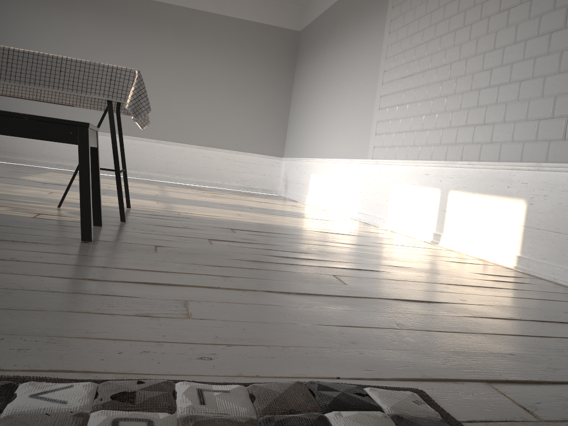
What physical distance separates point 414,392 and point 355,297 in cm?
74

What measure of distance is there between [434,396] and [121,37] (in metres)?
7.40

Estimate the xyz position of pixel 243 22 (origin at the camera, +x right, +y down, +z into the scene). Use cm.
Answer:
(-62, -292, 765)

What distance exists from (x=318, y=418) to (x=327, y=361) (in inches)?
12.0

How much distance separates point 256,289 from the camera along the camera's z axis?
5.17ft

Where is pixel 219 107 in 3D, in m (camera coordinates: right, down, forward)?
(-0.99, -1.61, 7.71)

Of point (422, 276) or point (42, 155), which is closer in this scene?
point (422, 276)

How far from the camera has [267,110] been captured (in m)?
7.90

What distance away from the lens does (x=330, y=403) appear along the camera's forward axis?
2.57 ft

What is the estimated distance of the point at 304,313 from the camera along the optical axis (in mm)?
1373

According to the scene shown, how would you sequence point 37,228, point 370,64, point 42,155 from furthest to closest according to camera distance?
point 42,155 > point 370,64 > point 37,228

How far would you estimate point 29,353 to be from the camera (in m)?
0.89

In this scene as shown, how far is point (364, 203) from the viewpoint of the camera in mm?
4899

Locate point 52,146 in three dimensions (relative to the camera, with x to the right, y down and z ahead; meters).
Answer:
(-3.28, -0.94, 7.17)

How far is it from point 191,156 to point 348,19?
10.4 feet

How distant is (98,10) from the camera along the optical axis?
7120 mm

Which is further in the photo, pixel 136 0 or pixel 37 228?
pixel 136 0

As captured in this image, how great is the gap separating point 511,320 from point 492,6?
7.90ft

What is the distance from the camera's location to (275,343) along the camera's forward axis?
1112 millimetres

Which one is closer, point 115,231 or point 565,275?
point 115,231

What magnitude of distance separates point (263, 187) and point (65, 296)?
6.80 m

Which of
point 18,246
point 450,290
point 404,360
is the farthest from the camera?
point 450,290

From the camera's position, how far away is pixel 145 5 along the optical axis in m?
7.27
